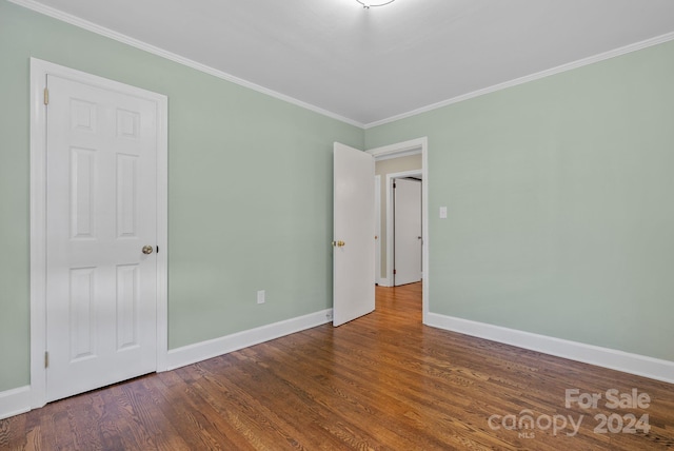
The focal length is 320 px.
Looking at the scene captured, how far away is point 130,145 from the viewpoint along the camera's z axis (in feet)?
7.69

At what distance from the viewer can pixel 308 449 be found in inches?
64.4

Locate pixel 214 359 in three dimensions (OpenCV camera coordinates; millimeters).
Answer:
(-1047, 1146, 2725)

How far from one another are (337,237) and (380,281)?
2701 millimetres

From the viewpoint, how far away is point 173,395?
215 cm

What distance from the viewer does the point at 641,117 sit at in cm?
244

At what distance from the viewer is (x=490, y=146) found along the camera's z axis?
10.6 feet

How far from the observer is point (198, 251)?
8.87ft

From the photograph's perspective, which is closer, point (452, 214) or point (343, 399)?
point (343, 399)

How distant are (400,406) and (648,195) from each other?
2.42m

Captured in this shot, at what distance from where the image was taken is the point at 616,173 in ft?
8.34

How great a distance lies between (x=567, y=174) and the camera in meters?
2.76

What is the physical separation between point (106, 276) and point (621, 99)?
162 inches

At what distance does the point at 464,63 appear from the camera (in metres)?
2.71

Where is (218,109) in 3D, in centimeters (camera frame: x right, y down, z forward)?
(-106, -104, 286)

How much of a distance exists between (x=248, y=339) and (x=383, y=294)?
2.74 meters

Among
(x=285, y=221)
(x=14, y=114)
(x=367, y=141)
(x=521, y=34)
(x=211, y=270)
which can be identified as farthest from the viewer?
(x=367, y=141)

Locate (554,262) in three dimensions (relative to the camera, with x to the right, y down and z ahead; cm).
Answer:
(193, 33, 283)

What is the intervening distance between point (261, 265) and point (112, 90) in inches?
72.1

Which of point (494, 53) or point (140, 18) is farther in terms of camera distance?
point (494, 53)

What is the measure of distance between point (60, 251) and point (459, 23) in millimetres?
3056

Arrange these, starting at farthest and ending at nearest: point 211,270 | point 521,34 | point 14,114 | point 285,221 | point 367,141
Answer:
point 367,141, point 285,221, point 211,270, point 521,34, point 14,114
